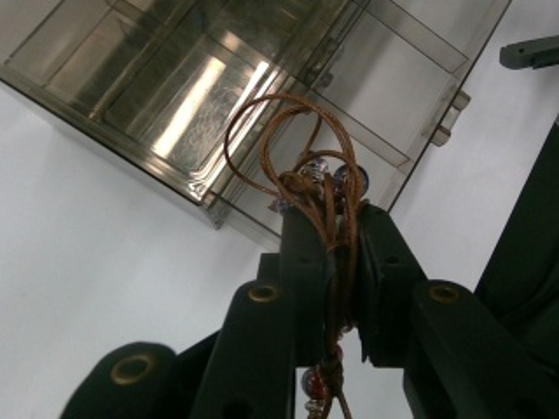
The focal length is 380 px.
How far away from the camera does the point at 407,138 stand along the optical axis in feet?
0.948

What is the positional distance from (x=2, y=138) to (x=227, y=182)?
0.181 meters

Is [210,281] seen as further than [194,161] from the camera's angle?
Yes

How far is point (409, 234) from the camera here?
0.278m

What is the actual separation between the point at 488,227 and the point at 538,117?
0.351ft

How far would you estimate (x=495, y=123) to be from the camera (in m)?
0.298

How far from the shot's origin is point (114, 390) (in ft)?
0.177

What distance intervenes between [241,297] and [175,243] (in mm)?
199

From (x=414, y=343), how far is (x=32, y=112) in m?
0.285

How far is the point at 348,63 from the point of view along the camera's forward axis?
293 mm

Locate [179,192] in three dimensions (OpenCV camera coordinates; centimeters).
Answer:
(-4.2, -0.7, 16.2)

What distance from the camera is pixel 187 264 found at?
25.9cm

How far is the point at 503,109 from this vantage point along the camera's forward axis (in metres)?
0.301

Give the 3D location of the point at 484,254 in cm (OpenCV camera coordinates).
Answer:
(15.7, 3.4, 28.1)

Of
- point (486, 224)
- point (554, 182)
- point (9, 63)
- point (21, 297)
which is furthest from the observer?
point (554, 182)

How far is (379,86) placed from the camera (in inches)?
11.53

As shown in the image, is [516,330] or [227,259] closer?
[227,259]
